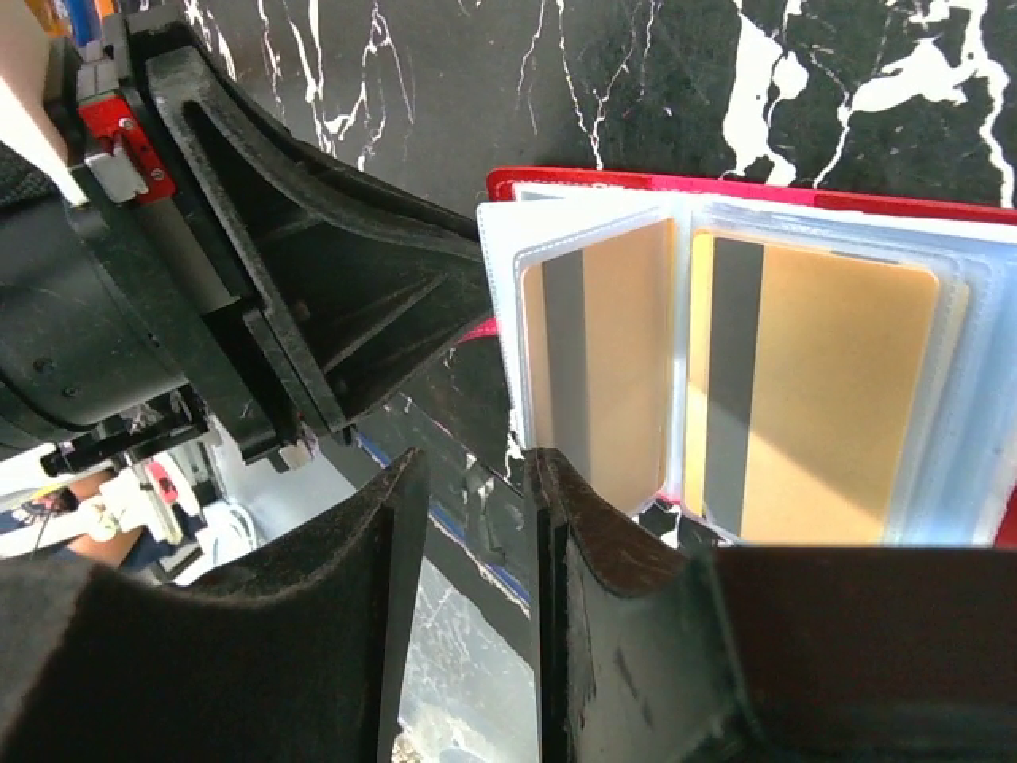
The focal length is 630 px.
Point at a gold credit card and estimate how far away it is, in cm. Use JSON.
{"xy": [806, 337], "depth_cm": 13.8}
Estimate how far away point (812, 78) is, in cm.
12.9
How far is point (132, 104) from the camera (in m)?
0.11
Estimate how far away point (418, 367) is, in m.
0.20
